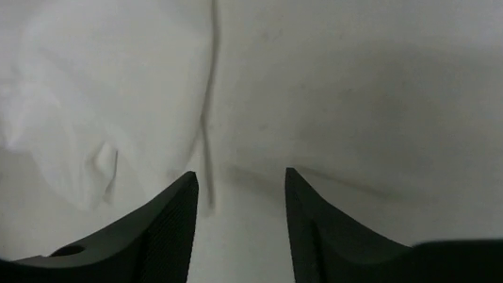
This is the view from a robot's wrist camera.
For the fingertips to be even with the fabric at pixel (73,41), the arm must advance eleven centimetres.
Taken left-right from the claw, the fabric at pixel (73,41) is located eleven centimetres to the left.
